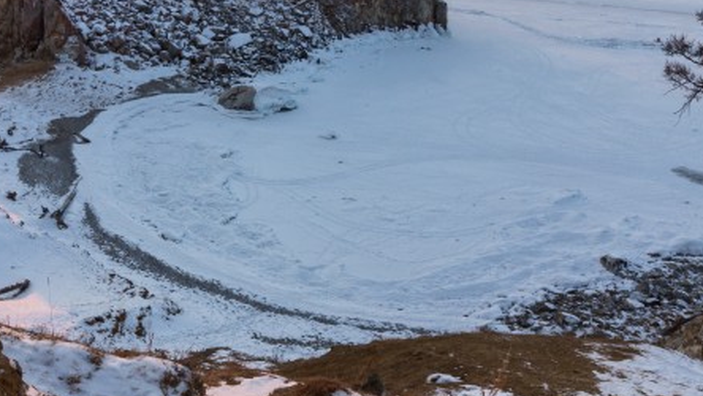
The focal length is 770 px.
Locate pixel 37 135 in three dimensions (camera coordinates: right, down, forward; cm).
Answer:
(-1334, -267, 3133)

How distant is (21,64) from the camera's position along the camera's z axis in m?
40.6

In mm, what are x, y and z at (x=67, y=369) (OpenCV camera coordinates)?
(-3560, 2150, 9164)

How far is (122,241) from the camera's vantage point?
74.8 ft

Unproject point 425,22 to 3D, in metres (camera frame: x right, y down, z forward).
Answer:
(4.97, -12.25, 55.59)

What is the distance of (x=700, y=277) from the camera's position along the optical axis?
22602 mm

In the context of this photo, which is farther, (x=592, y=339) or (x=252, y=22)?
(x=252, y=22)

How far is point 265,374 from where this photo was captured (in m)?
13.5

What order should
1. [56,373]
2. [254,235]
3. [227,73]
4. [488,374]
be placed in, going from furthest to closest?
[227,73], [254,235], [488,374], [56,373]

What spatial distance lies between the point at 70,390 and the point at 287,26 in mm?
43148

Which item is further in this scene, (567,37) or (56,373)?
(567,37)

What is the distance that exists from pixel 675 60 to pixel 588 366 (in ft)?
127

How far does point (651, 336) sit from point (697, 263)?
531cm

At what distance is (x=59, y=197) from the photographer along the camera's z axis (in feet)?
83.3

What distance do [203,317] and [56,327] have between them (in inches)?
151

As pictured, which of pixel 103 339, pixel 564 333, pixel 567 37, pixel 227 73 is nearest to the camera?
pixel 103 339

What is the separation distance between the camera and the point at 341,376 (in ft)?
46.7

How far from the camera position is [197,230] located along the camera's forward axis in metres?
24.3

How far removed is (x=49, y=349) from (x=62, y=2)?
38094mm

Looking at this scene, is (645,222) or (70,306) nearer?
(70,306)

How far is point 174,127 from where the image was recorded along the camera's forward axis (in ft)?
112

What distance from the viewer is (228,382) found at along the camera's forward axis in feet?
41.5

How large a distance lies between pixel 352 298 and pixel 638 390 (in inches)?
355
